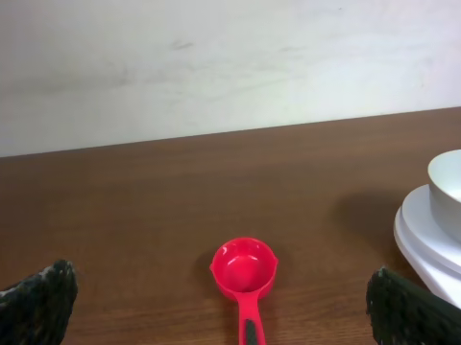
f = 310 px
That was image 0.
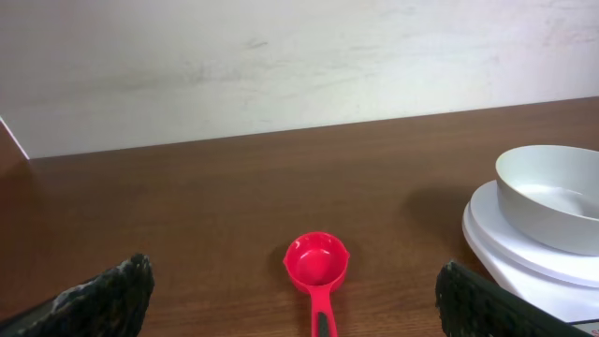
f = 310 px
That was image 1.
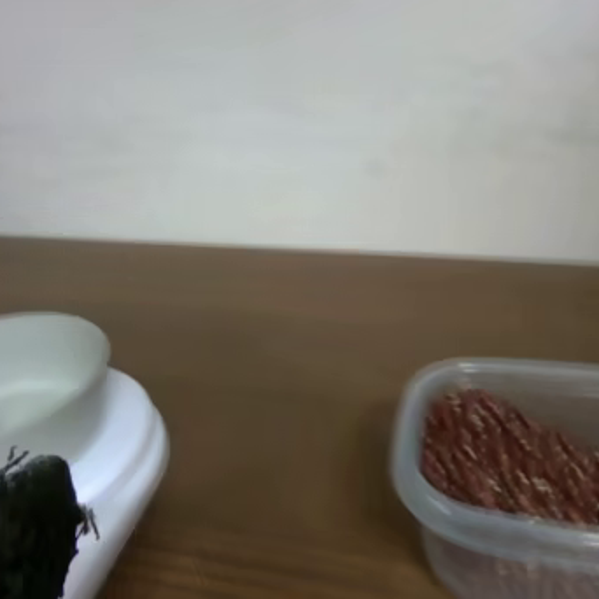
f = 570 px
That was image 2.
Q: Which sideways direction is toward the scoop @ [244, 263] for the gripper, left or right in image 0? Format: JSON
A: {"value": "right"}
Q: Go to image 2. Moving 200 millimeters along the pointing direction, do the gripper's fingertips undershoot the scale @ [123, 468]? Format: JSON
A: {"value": false}
